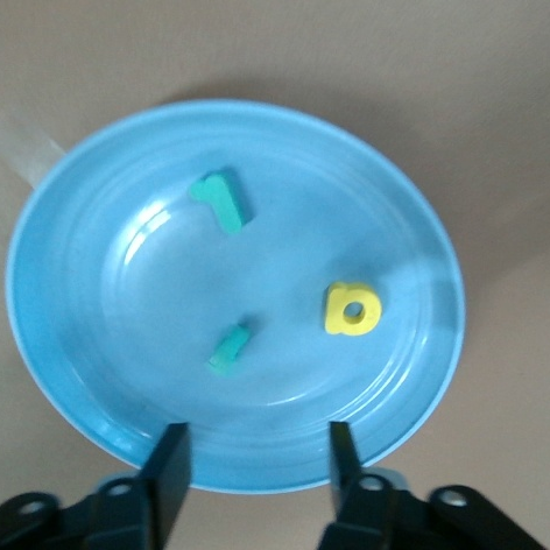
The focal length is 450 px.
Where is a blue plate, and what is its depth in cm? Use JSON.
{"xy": [129, 284], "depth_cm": 21.0}
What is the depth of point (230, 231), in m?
0.192
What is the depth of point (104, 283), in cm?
20.8
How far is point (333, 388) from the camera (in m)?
0.232
